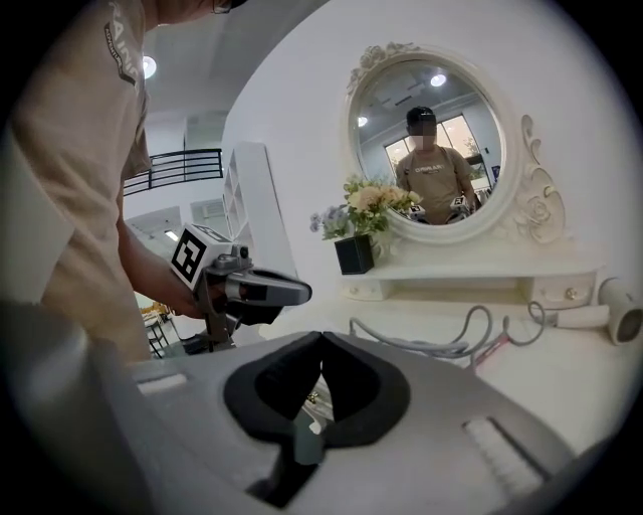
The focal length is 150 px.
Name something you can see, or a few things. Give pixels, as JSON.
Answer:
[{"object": "oval mirror", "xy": [437, 150]}, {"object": "cord", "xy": [457, 341]}, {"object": "dryer", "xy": [612, 314]}]

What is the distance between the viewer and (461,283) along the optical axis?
1.133 feet

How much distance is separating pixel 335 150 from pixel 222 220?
4.18m

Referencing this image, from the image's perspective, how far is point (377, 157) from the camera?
46.2cm

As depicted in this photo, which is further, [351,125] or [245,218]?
[245,218]

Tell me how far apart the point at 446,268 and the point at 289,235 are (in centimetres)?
96.3

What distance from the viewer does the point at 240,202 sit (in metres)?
1.16

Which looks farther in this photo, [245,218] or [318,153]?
[245,218]

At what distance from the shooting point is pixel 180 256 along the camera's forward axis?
0.509ft

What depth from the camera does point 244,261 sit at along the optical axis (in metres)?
0.22

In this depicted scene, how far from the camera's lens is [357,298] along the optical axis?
1.665ft

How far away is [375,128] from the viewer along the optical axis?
43.4 cm

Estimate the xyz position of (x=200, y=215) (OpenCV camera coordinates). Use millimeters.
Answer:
(-2880, -968, 2962)

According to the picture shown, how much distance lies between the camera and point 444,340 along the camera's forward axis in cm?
22.1

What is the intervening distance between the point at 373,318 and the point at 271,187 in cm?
112.7

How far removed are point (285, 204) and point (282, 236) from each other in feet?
0.79

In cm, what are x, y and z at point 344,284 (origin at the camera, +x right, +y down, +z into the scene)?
(7.8, 9.9, 54.0)

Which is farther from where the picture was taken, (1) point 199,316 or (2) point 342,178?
(2) point 342,178
